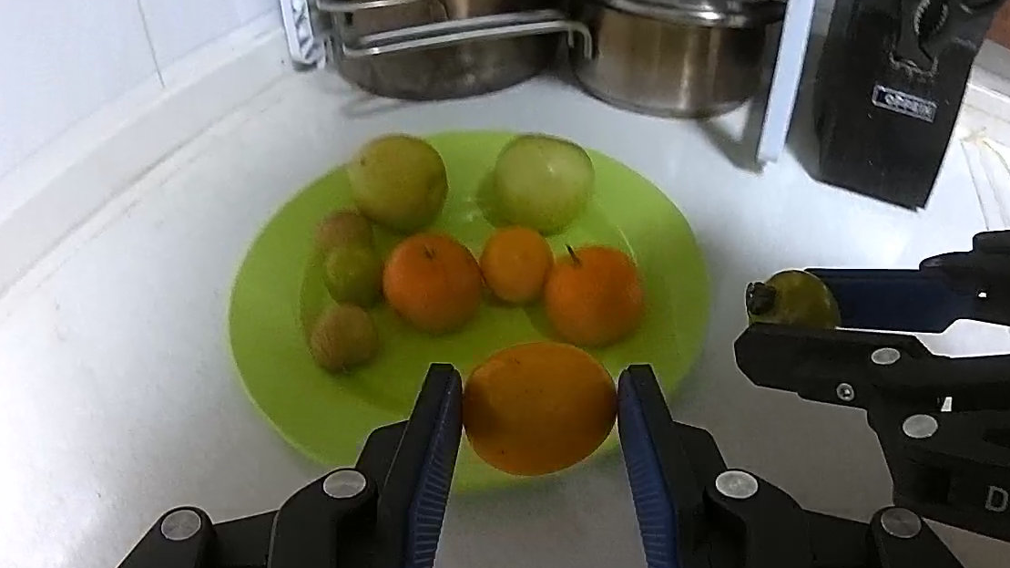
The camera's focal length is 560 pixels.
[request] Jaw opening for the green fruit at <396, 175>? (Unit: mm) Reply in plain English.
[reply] The real width of the green fruit at <396, 175> is roughly 49 mm.
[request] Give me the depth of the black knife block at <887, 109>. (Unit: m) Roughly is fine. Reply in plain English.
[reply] The black knife block at <887, 109> sits 0.29 m from the camera.
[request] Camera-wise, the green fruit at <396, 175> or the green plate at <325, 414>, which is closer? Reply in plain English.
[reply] Of the green plate at <325, 414> and the green fruit at <396, 175>, the one nearer the lens is the green plate.
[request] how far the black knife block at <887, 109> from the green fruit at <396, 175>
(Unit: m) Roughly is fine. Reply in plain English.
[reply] As the crow flies, the black knife block at <887, 109> to the green fruit at <396, 175> is 0.29 m.
